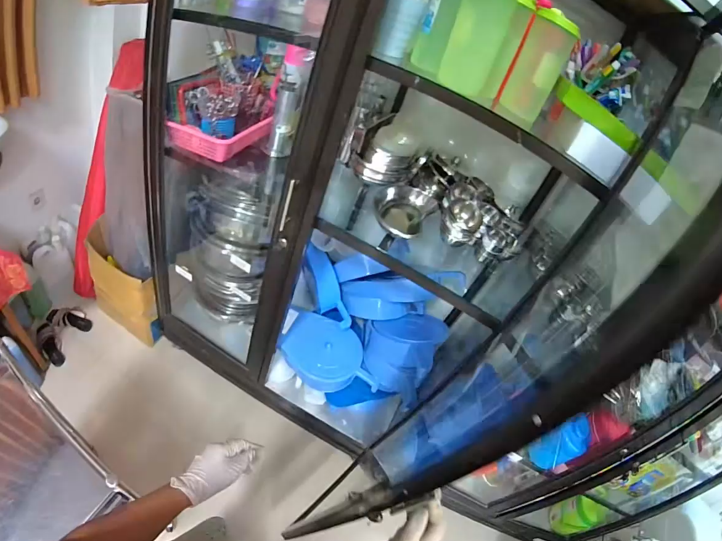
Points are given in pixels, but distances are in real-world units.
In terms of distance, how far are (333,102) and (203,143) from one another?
1.266 ft

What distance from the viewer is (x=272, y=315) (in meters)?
1.019

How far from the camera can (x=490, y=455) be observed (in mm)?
265

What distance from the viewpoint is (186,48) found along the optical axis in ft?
3.974

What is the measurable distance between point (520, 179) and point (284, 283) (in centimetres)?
80.2

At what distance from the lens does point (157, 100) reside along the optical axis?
0.735 m

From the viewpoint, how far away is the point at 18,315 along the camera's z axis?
111.7 centimetres

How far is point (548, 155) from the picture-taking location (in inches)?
21.97

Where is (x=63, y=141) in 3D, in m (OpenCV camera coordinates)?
(-1.284, -0.619, 1.228)

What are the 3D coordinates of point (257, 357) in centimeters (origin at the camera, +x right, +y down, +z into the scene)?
(-34.6, 29.2, 122.8)

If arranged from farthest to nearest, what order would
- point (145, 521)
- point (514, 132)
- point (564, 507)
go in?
point (564, 507) → point (514, 132) → point (145, 521)

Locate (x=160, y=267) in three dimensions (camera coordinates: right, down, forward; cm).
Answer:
(-67.2, -2.1, 115.3)

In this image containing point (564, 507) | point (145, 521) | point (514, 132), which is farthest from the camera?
point (564, 507)

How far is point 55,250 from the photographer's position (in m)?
1.336

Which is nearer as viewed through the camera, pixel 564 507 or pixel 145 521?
pixel 145 521

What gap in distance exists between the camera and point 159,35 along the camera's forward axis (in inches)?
24.57

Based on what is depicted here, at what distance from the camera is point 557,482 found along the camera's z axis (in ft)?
3.376

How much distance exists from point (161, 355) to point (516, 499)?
1599 millimetres

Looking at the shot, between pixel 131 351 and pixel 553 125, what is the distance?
5.740ft

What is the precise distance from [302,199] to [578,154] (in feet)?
1.759

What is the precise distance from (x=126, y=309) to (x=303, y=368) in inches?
31.06
